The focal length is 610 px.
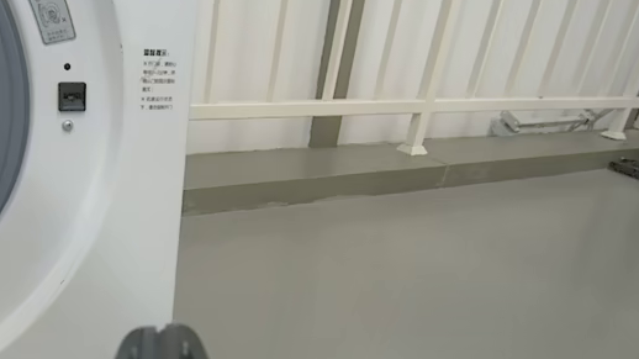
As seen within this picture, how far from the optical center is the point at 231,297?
1.112m

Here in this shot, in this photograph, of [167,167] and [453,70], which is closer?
[167,167]

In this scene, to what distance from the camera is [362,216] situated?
1.620m

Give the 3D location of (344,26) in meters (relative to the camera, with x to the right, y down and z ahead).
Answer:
(0.054, -0.388, 1.674)

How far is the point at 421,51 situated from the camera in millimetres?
1898

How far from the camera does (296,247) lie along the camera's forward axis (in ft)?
4.512

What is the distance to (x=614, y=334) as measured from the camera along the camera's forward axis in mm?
1253

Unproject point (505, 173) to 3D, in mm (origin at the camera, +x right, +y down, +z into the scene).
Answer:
(554, -9, 2079)

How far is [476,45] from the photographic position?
2014mm

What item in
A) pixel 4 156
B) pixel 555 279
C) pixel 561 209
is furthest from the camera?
pixel 561 209

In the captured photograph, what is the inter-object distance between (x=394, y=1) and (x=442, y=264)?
29.09 inches

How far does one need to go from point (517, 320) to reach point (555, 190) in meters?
0.941

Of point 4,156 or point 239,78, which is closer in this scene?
point 4,156

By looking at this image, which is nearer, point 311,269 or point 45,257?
point 45,257

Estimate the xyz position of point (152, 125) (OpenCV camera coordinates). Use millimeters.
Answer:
(-133, -43, 480)

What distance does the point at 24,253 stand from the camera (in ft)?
1.511

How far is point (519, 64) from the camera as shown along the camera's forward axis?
2.094m

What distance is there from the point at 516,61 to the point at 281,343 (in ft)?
4.683

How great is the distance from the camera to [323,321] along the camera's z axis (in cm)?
110.3

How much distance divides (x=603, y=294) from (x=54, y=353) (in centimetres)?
123.2

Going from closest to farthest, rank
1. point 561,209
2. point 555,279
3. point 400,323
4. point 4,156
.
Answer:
point 4,156 < point 400,323 < point 555,279 < point 561,209

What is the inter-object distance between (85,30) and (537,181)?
1.925 meters

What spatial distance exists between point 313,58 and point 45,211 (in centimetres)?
132.8
